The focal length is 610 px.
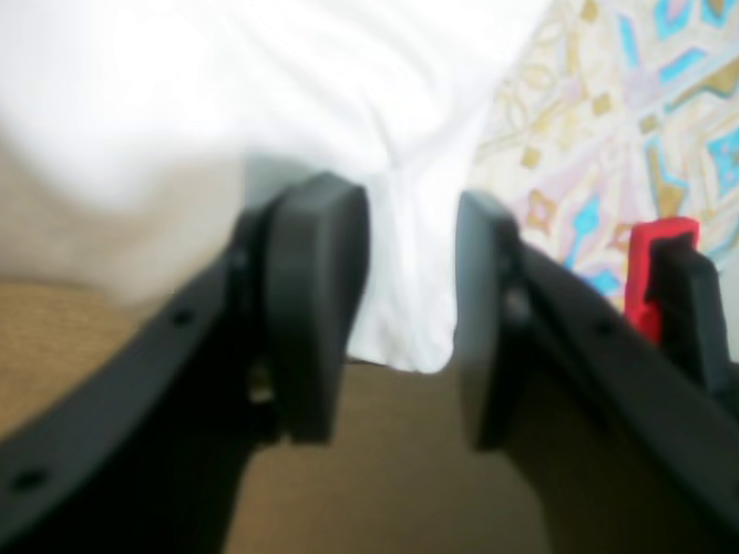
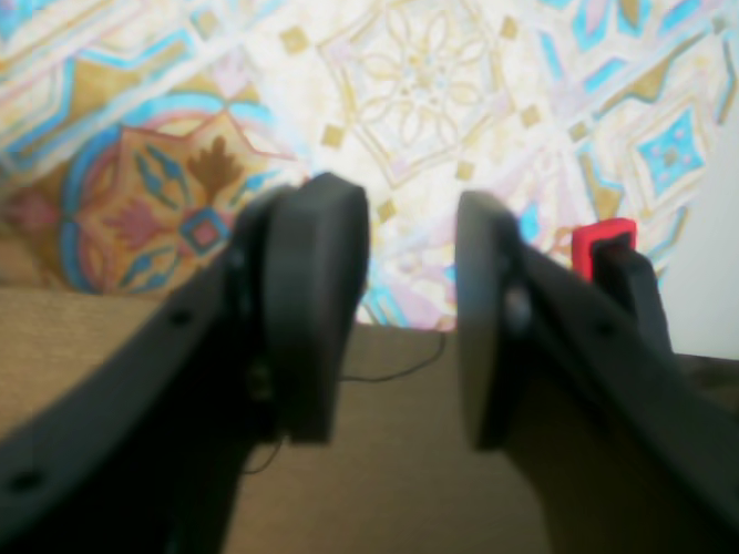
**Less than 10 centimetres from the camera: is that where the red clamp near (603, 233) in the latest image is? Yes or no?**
no

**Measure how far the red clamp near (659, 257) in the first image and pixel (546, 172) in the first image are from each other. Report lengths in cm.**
6.4 centimetres

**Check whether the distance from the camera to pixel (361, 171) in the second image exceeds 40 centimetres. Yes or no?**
no

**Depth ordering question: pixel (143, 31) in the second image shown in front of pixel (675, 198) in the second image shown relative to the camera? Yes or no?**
yes

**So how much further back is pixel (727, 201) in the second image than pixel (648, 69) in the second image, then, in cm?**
4.3 centimetres

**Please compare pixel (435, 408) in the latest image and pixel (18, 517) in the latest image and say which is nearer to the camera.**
pixel (18, 517) in the latest image

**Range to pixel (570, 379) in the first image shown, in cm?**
7.4 centimetres

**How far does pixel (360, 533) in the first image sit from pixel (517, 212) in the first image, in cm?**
119.2 centimetres

